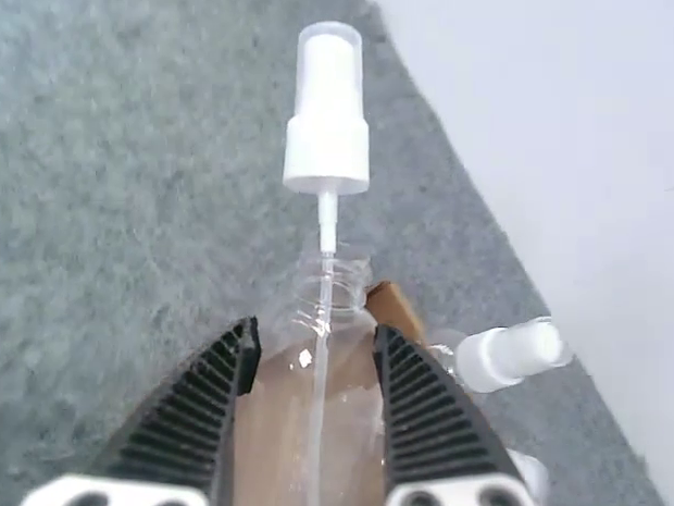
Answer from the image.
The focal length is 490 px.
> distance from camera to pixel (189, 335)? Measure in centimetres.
26.0 centimetres.
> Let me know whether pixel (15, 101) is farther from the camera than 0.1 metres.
Yes.
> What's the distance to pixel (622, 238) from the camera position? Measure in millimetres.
Estimated at 332 millimetres.
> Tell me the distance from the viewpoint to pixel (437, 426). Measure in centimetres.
Roughly 9.2 centimetres.
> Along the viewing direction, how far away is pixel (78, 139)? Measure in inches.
Around 10.7 inches.
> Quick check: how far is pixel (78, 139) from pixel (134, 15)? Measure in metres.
Around 0.103 metres, point to point.
